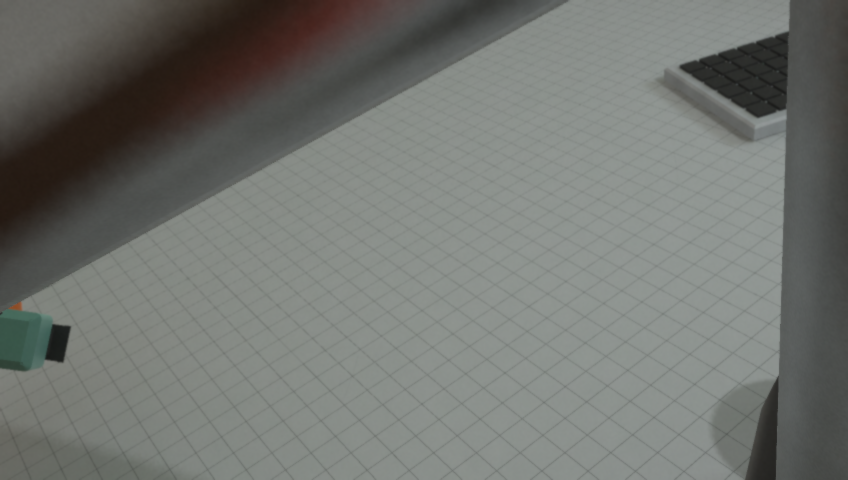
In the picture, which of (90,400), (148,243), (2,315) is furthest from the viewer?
(148,243)

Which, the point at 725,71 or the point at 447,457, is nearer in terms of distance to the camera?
the point at 447,457

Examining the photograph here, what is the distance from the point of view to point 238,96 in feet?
0.443

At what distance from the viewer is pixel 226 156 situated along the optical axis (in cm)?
15.0

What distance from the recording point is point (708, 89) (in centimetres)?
68.4

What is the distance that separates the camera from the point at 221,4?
12.2 centimetres

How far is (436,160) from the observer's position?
2.284ft

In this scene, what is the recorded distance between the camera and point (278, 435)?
47.5 cm

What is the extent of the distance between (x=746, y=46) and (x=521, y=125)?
0.212 m

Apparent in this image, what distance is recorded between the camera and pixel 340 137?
76.0cm

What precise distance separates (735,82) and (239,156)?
0.616 metres

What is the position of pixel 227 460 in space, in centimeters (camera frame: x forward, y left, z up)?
(46.7, 11.1, -12.4)

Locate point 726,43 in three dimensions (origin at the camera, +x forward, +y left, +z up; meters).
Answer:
(0.778, -0.285, 0.185)

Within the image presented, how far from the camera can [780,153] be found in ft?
2.021

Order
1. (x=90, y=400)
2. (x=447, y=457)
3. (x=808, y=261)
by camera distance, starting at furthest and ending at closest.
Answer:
(x=90, y=400)
(x=447, y=457)
(x=808, y=261)

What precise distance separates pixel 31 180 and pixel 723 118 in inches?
23.97

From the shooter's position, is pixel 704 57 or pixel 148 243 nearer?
pixel 148 243

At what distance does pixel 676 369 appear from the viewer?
0.463m

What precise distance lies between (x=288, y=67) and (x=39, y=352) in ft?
1.051

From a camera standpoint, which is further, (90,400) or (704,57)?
(704,57)

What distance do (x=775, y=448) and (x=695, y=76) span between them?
0.502 meters

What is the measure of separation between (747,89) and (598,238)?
0.210m

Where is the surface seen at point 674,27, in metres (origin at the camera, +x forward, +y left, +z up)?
(0.826, -0.250, 0.212)
